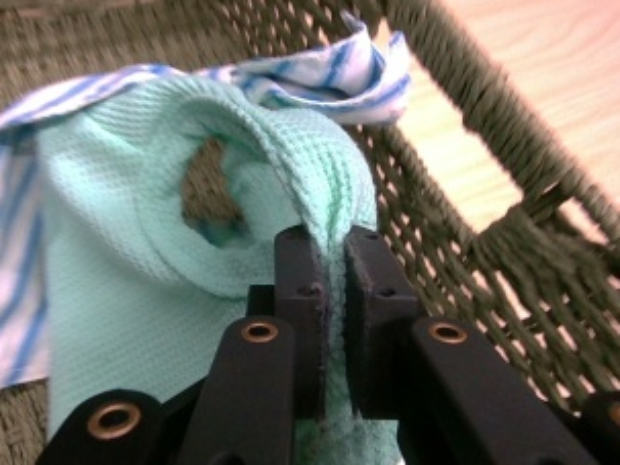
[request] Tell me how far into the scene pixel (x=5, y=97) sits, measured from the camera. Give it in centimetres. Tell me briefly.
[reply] Approximately 21.5 centimeters.
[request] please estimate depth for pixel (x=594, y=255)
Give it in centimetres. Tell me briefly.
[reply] 12.0 centimeters or so.
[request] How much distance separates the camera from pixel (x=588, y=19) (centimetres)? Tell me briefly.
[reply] Maybe 39.1 centimeters.
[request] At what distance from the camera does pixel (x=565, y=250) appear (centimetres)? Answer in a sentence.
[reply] It's roughly 12.7 centimeters from the lens.
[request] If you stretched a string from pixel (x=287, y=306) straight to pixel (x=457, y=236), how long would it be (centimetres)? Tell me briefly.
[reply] Somewhere around 10.4 centimeters.
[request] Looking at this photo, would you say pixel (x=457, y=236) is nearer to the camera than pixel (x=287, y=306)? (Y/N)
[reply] N
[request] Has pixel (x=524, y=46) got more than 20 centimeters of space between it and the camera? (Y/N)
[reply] Y
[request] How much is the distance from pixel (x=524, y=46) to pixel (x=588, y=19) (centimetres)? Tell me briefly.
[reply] roughly 9.2 centimeters
